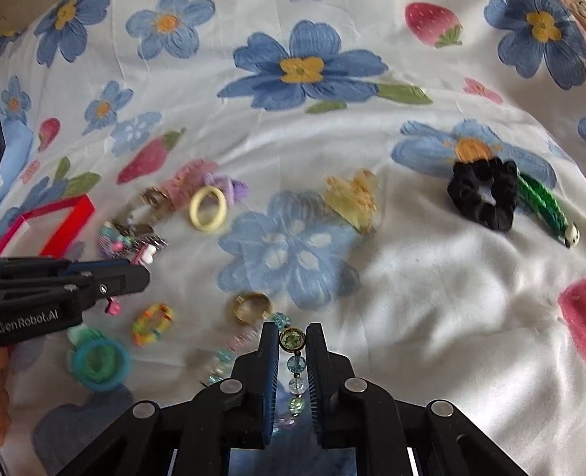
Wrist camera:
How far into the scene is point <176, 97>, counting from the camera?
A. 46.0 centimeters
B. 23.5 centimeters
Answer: A.
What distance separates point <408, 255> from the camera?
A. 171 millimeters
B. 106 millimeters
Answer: A.
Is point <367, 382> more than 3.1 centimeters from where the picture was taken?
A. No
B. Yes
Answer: B.
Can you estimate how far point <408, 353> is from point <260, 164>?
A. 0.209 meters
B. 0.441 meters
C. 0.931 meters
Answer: A.
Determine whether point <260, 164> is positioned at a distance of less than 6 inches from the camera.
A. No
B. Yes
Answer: A.
